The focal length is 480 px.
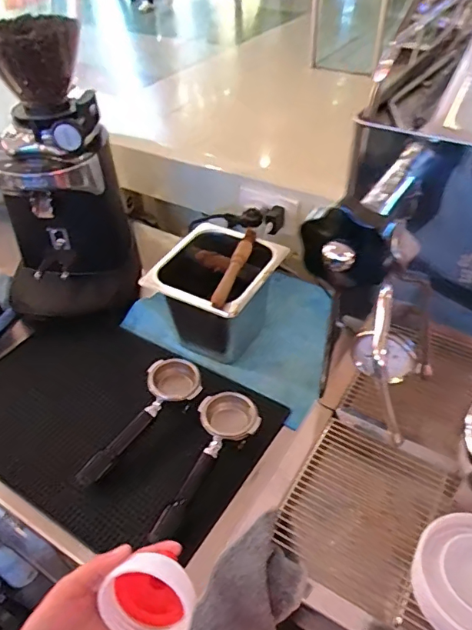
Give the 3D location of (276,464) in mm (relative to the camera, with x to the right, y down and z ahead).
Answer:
(54, 203, 635)

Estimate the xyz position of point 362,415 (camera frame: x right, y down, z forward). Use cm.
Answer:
(14.4, 11.6, 53.7)

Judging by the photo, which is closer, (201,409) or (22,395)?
(201,409)

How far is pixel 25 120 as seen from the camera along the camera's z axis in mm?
751

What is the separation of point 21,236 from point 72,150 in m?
0.21

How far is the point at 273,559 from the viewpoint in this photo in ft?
1.36

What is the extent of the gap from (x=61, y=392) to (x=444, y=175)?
0.69 metres

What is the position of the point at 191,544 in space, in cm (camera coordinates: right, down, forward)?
(-5.2, 27.2, 55.2)

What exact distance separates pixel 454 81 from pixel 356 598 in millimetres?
441

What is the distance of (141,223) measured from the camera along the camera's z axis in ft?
3.38

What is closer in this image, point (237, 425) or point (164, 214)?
point (237, 425)

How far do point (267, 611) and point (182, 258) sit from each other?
0.48 metres

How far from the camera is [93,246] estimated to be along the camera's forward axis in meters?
0.85

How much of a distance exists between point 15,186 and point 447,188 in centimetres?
66.4

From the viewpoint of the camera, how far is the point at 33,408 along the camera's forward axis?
2.559 ft

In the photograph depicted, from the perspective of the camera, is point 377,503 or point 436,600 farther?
point 377,503

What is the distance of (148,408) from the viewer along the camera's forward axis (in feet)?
2.11

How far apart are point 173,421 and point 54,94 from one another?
50.2 cm

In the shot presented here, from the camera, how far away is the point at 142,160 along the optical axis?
1.24 metres

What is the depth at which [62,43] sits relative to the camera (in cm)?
66.5

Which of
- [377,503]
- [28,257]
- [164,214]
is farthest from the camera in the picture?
[164,214]

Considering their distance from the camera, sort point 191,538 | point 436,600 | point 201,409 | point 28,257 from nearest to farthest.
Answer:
point 436,600
point 191,538
point 201,409
point 28,257

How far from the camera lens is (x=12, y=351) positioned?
794 millimetres
